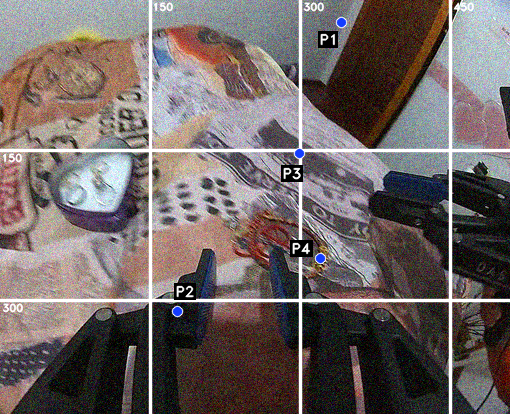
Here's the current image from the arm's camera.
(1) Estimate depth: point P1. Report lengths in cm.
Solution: 141.8cm
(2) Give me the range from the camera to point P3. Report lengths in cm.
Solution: 28.6cm
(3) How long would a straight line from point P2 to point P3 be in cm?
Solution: 25.4cm
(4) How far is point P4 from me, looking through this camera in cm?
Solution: 16.9cm
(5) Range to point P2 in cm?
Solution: 7.2cm
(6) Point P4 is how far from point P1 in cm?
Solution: 221.9cm
